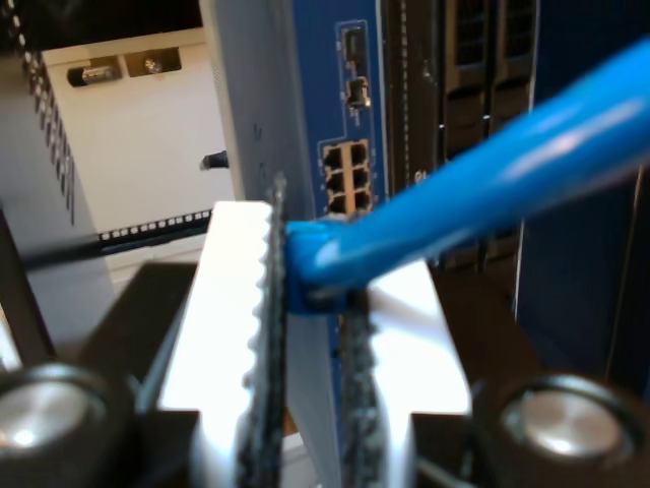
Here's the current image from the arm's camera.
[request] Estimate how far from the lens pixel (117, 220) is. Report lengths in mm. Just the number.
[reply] 3069
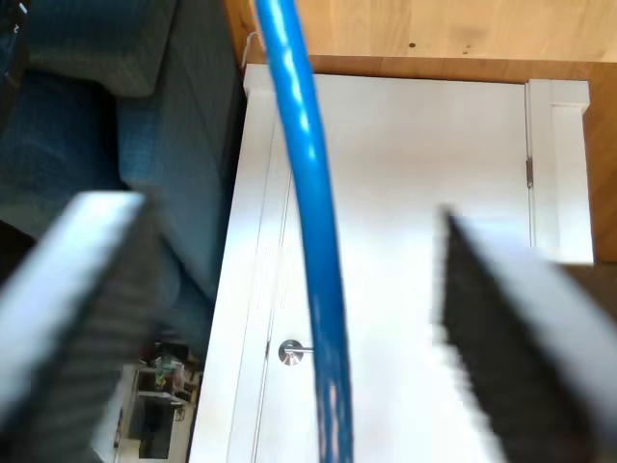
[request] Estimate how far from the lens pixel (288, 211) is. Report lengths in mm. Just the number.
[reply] 1770
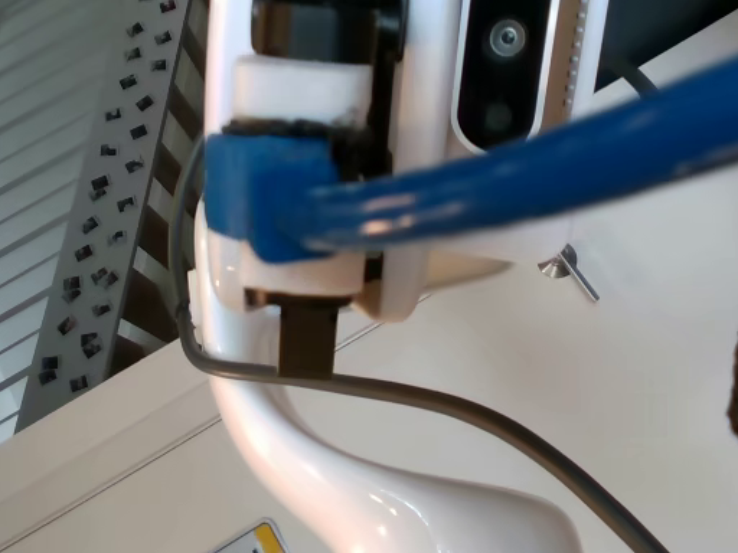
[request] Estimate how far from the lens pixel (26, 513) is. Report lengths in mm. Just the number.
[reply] 1477
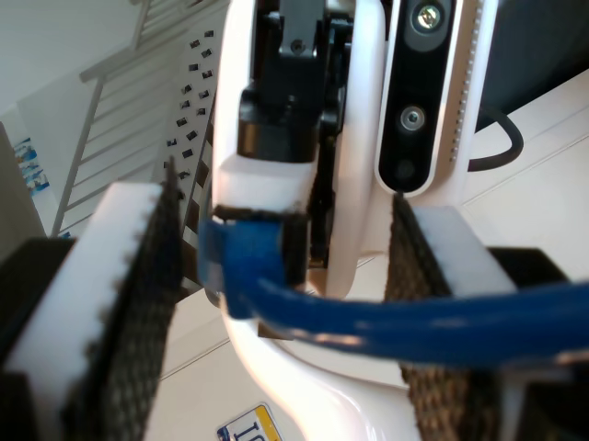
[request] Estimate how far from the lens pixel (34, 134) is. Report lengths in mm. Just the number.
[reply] 3701
